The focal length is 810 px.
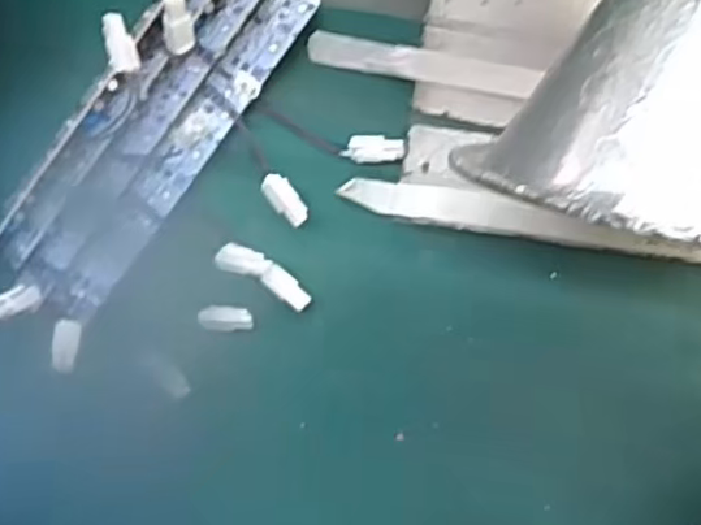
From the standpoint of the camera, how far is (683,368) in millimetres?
389

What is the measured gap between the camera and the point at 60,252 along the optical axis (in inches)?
15.23

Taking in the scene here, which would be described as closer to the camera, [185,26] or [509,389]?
[185,26]

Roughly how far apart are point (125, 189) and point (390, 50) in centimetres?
14.7

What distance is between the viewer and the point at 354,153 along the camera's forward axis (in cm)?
39.1

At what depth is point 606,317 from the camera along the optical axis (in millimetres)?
391

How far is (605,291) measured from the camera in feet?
1.27

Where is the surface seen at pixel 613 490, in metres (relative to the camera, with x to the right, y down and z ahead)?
(0.132, 0.115, 0.403)

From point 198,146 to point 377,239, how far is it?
3.85 inches

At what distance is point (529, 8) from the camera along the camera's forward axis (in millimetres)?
394

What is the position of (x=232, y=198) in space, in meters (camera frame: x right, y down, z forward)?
(-0.057, -0.031, 0.393)

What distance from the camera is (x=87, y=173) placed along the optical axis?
1.268ft

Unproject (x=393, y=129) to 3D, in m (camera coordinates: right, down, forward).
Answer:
(0.021, -0.066, 0.397)

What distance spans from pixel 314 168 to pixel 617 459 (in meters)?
0.21

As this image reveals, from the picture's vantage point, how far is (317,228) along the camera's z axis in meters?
0.40

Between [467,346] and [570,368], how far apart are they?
5.2 cm

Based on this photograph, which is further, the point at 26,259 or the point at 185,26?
the point at 26,259

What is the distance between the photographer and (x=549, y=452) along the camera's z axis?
408mm

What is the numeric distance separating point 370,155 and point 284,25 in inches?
3.03

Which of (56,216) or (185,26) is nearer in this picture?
(185,26)

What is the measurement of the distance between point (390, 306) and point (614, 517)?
156mm
